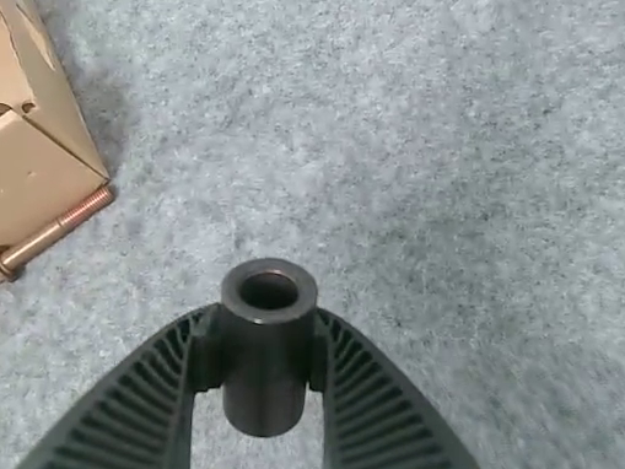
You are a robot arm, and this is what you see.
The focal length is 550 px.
Compared with the black sleeve seen at (267, 351), the spot at (366, 22) is farther from the lens by 17.8 cm.
The spot at (395, 81) appears at a camera distance of 27.0 cm.
The picture puts the spot at (413, 15) at a depth of 28.3 cm.
Of the pair the spot at (285, 228) and the spot at (368, 465), the one farther out is the spot at (285, 228).
